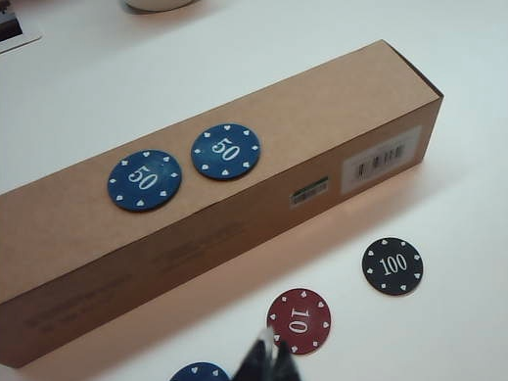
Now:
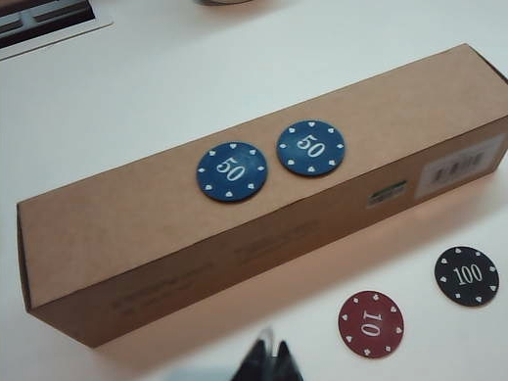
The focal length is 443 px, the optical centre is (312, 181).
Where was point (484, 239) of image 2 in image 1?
[409, 229]
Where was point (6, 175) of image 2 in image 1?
out of view
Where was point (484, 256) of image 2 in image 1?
[409, 245]
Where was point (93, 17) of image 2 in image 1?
[20, 32]
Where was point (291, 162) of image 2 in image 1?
[205, 166]
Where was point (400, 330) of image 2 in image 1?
[327, 324]
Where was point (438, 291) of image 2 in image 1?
[365, 283]
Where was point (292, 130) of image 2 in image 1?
[207, 135]
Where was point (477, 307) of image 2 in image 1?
[402, 295]
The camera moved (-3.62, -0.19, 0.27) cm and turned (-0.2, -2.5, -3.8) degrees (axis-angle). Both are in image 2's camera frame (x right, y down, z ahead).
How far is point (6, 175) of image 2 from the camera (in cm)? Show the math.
In image 1: out of view, so can't triangulate
Depth ≈ 32.4 cm
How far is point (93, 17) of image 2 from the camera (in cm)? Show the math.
In image 1: (20, 32)
Lens distortion: small
Corrected for the turn = (20, 32) rotated by (0.2, 2.5, 3.8) degrees = (57, 16)
Shift in x = 57 − 93 = -36 px
Pixels from centre = 57 − 312 = -255 px
Depth = (focal length × move right − pixels from centre × move ahead) / shift = (443 × (-3.62) − (-255) × 0.27) / (-36) = (-1603.66 − (-68.85)) / (-36) = -1534.81 / (-36) = 42.6 cm
